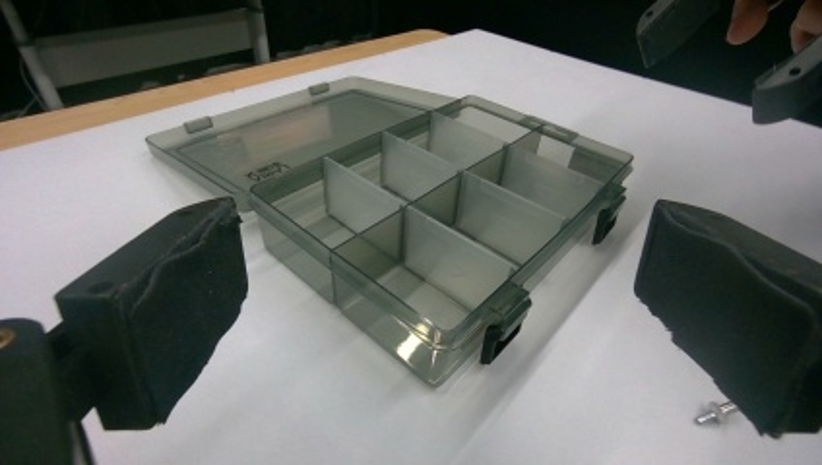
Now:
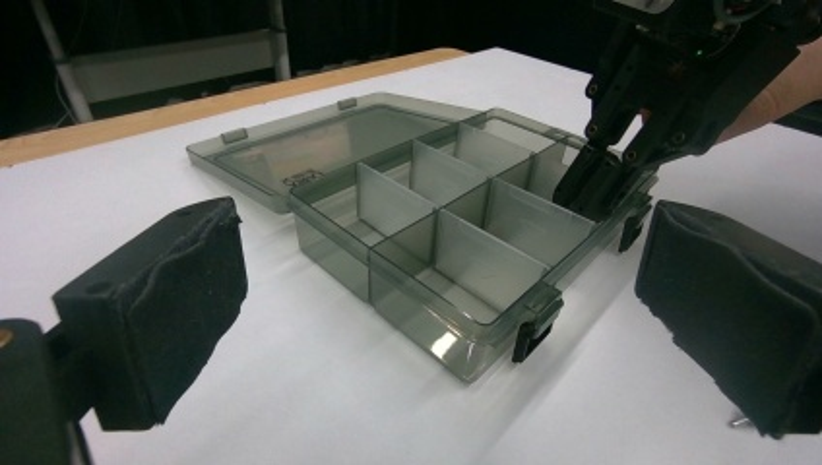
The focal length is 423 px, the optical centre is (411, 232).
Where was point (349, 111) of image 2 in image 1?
[321, 97]
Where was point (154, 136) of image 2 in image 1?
[114, 128]
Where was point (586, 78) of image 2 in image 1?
[567, 61]
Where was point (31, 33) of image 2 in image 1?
out of view
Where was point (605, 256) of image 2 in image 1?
[578, 250]
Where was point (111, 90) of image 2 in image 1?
[80, 73]
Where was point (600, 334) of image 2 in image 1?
[570, 331]
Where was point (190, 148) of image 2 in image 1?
[150, 139]
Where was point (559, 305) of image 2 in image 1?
[527, 305]
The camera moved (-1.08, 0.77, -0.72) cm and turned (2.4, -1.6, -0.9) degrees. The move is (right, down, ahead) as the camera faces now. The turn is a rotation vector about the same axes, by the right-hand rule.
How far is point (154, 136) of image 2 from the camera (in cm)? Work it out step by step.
Same point in image 1: (114, 128)
Lens distortion: small
Corrected for the turn = (114, 128) rotated by (-2.4, 1.6, 0.9) degrees = (135, 144)
Shift in x = 135 - 154 = -19 px
Pixels from centre = 135 - 411 = -276 px
Depth = (focal length · move right - pixels from centre · move ahead) / shift = (423 · (-1.08) - (-276) · (-0.72)) / (-19) = (-456.84 - 198.72) / (-19) = -655.56 / (-19) = 34.5 cm
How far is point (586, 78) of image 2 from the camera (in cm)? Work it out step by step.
Same point in image 1: (567, 61)
Lens distortion: small
Corrected for the turn = (567, 61) rotated by (-2.4, 1.6, 0.9) degrees = (580, 82)
Shift in x = 580 - 586 = -6 px, too small to triangulate
Depth by eye ≈ 56.9 cm
